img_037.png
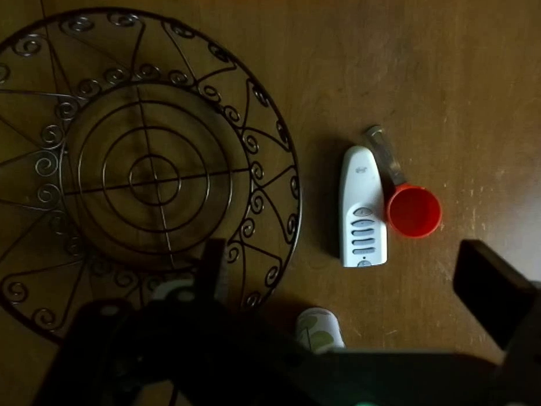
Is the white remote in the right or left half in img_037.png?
Right

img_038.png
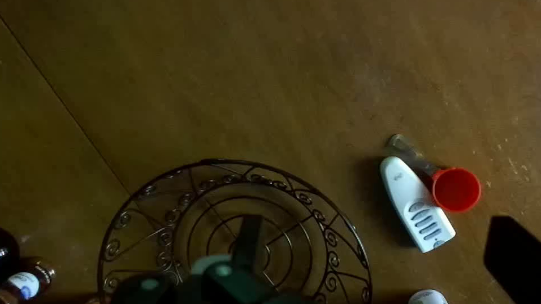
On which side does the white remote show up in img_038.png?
Right

